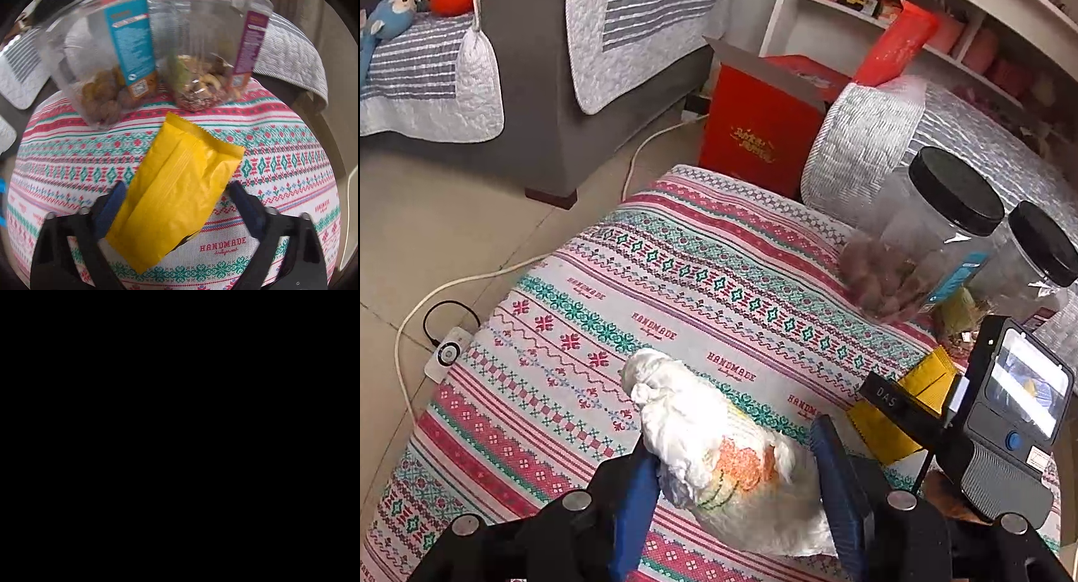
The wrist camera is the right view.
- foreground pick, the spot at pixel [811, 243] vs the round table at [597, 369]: round table at [597, 369]
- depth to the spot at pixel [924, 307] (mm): 350
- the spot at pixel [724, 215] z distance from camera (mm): 404
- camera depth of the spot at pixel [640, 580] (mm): 193
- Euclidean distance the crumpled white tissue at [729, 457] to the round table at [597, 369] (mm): 200
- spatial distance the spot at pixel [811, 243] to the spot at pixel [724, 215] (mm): 96
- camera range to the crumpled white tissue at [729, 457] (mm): 104
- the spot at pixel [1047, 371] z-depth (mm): 151
